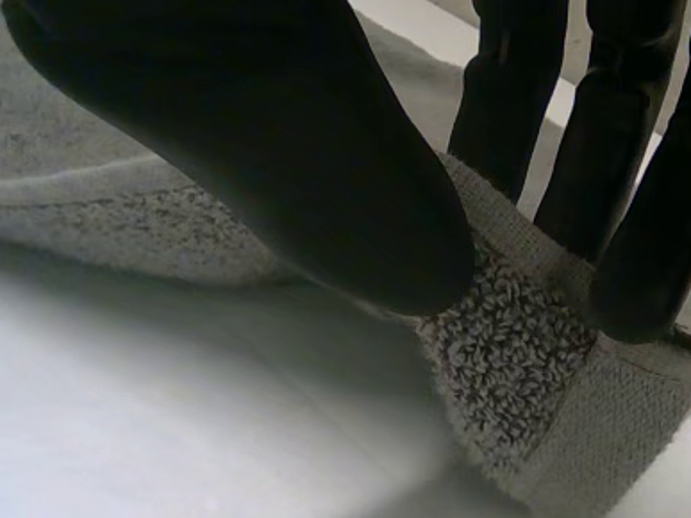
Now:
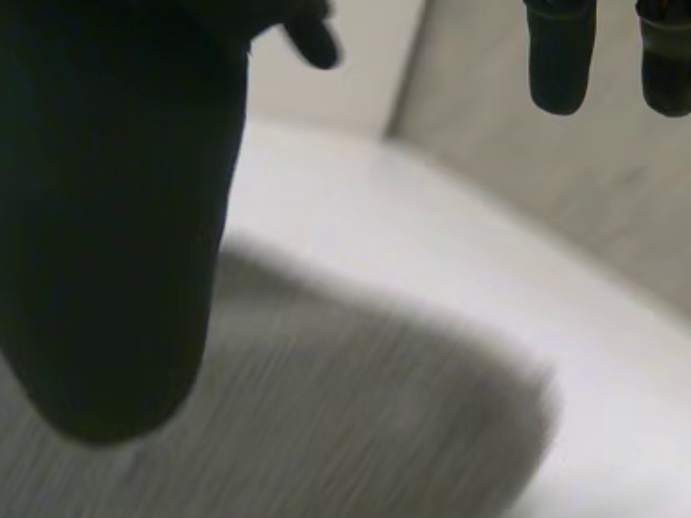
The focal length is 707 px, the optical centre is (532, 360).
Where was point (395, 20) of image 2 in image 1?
out of view
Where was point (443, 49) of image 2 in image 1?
out of view
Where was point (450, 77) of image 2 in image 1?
out of view
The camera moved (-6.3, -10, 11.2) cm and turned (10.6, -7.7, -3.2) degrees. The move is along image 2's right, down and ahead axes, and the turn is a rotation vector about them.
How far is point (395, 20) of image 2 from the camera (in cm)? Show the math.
Same point in image 1: out of view, so can't triangulate
Depth ≈ 81.5 cm
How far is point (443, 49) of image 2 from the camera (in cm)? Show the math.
Same point in image 1: out of view, so can't triangulate
Depth ≈ 87.0 cm
